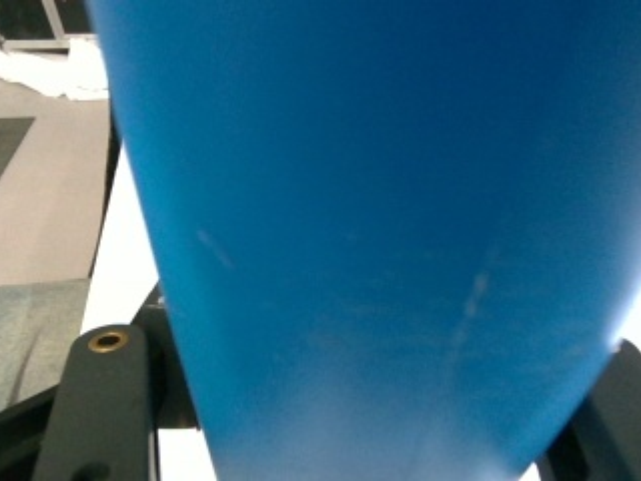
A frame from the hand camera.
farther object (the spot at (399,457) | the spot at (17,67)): the spot at (17,67)
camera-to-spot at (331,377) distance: 5.6cm
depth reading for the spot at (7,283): 97.7cm
